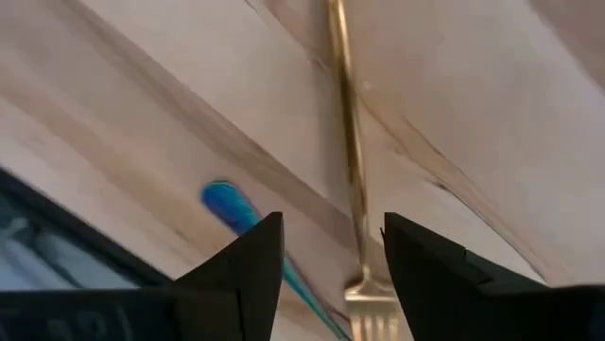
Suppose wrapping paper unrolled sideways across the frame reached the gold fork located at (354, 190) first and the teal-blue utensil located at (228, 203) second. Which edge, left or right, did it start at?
Right
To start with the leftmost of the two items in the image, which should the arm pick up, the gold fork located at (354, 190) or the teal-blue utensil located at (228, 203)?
The teal-blue utensil
